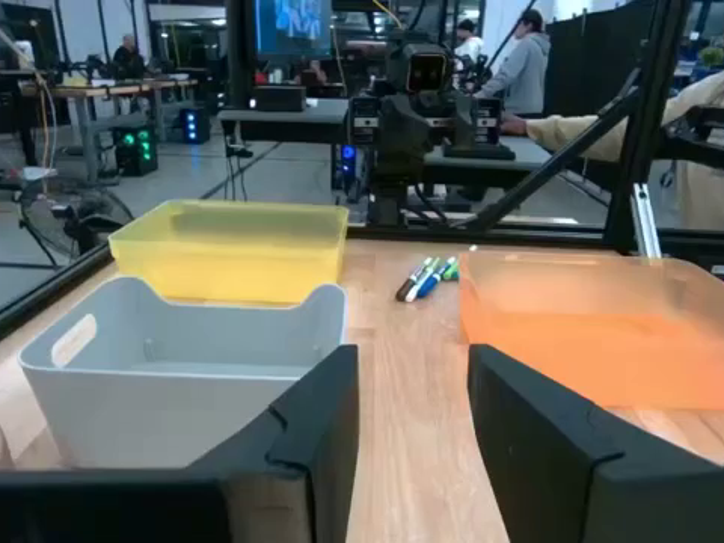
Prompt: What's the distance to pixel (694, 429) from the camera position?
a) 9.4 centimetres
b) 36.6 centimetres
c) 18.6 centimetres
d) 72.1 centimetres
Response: b

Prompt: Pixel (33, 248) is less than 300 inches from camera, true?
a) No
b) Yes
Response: b

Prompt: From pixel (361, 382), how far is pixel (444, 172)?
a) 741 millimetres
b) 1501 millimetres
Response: a

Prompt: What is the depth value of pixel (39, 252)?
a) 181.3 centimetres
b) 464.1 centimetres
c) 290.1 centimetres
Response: c

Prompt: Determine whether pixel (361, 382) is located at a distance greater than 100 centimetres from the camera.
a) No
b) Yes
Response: a

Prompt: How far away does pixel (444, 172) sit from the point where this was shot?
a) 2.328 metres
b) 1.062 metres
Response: b

